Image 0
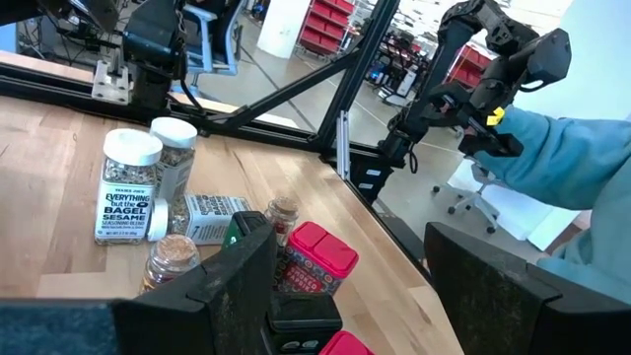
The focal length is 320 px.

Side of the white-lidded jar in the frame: left.
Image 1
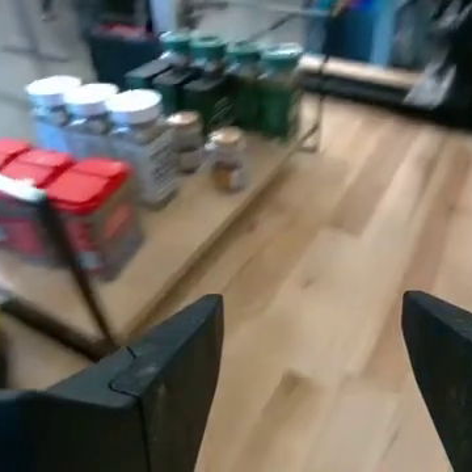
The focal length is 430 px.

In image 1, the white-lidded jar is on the left.
